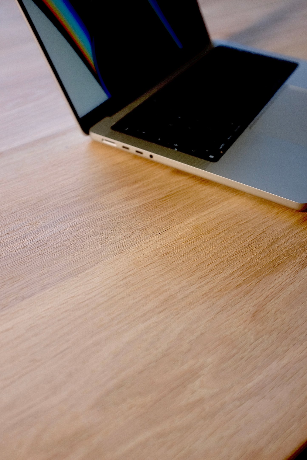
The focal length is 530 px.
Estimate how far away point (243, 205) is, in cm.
49.5
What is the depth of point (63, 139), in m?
0.572
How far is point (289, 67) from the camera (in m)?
0.626
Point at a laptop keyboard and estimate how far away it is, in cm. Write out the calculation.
Location: (207, 103)
Edge pixels: (128, 142), (294, 63)
Span in pixels = √((294 − 128)² + (142 − 63)²) = 184 px
True span ≈ 19.5 cm
Distance from the camera = focal length × true span / span in pixels = 530 × 19.5 / 184 = 56.2 cm
